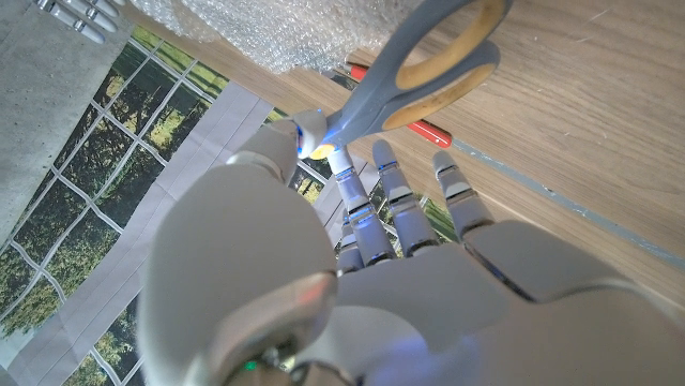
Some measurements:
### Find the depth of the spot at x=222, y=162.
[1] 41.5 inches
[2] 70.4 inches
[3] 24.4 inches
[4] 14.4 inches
3

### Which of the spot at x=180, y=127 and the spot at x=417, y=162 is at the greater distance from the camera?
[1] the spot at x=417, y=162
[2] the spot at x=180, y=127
2

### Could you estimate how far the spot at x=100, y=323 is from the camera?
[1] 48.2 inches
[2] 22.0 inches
2

